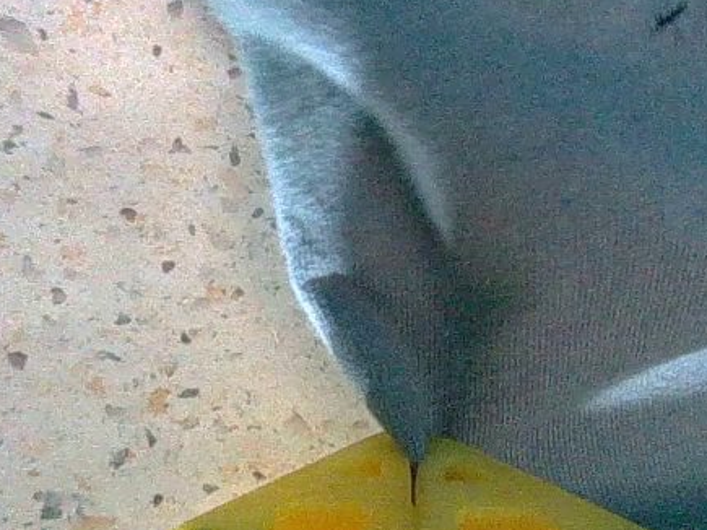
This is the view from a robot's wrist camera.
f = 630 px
How far does the spot at x=17, y=412 lie from the point of view of this shot? No need to be exact.
9 centimeters.
Could you estimate how far the spot at x=145, y=351 is from the camera? No need to be exact.
9 centimeters.
how far is it the spot at x=702, y=155 to the spot at x=17, y=412
No need to be exact.
10 centimeters.
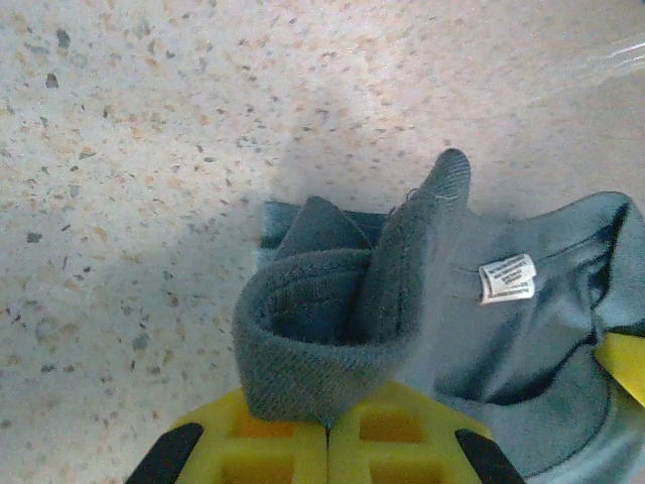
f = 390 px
How far does the spot at x=515, y=68 lie from the point of view of this shot? No need to be exact.
25 centimeters.
Could you estimate how far the spot at x=368, y=424 is from the camera? No need to be exact.
7 centimeters.
how far is it the spot at x=548, y=64 to the spot at x=13, y=279
No need to be exact.
34 centimeters.
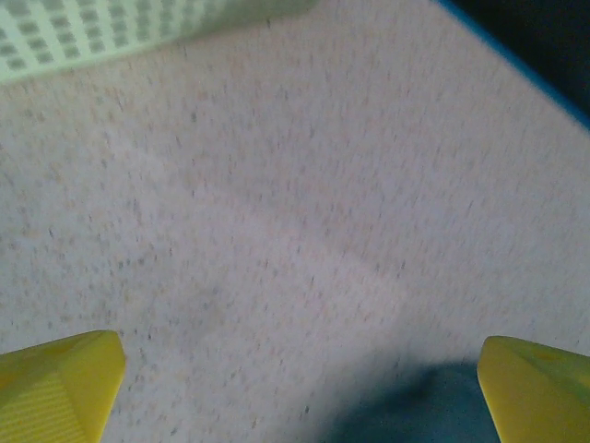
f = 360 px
How far does the spot at x=92, y=373 lie from the point of view of this shot? No need to be exact.
8 centimeters.
Could you estimate how far the spot at x=240, y=21 is from the camera? No need to be exact.
27 centimeters.
how far is it the spot at x=59, y=188 to the spot at x=256, y=278
No need to be exact.
14 centimeters.
